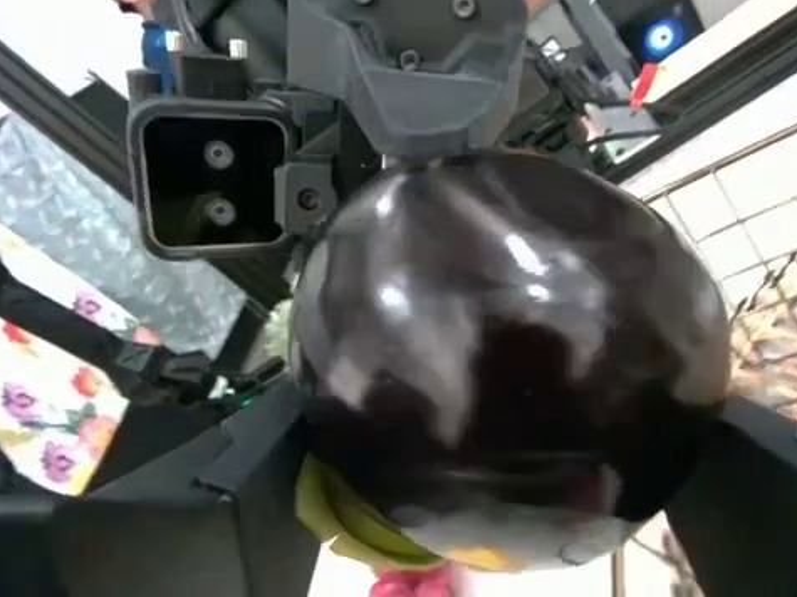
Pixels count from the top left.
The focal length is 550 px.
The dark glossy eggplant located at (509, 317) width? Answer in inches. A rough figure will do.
2 inches

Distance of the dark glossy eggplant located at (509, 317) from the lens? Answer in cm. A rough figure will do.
6 centimeters

